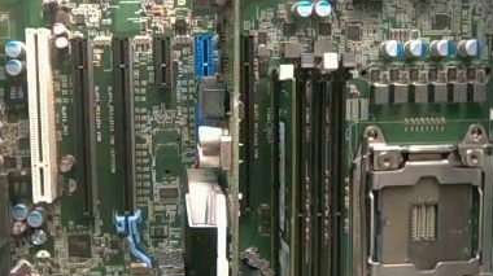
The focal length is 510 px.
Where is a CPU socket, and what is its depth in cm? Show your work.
Pixel: (420, 219)
Edges: (353, 218), (492, 218)
Span in pixels = 492 - 353 = 139 px
Actual span ≈ 7.6 cm
Distance = focal length × actual span / span in pixels = 510 × 7.6 / 139 = 27.9 cm
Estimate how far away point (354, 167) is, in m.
0.266
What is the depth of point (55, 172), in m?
0.260
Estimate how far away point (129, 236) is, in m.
0.255
